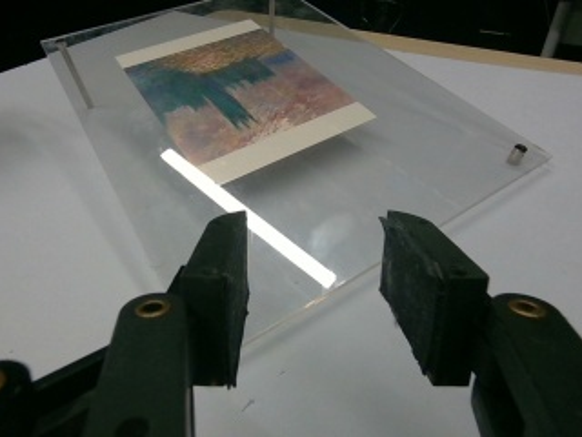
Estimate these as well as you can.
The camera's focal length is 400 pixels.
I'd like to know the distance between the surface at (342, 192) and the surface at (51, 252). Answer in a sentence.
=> The distance from the surface at (342, 192) to the surface at (51, 252) is 18.7 cm.
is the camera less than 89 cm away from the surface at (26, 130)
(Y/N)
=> Y
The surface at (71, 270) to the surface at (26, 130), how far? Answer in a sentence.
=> The surface at (71, 270) and the surface at (26, 130) sit about 22.1 cm from each other.
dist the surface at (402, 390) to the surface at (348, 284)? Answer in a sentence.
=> Taking depth into account, the surface at (402, 390) and the surface at (348, 284) are 5.8 cm apart.
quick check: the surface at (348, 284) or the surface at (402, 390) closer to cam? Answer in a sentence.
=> Measured from the camera, the closer of the surface at (348, 284) and the surface at (402, 390) is the surface at (402, 390).
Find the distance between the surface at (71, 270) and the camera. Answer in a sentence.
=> In camera coordinates, the surface at (71, 270) has a depth of 22.6 cm.
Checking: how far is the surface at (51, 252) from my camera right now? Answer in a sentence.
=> The surface at (51, 252) lies at roughly 23.9 cm from the camera.
